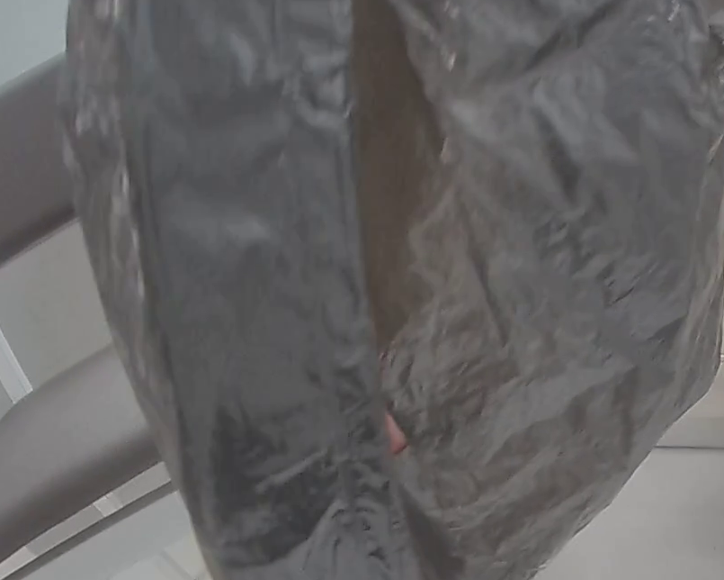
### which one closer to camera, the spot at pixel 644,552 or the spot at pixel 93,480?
The spot at pixel 93,480.

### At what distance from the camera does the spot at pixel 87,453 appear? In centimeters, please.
27.3 cm.

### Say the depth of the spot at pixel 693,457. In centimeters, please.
57.8 cm.

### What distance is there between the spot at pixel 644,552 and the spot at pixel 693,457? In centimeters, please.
21.7 cm.

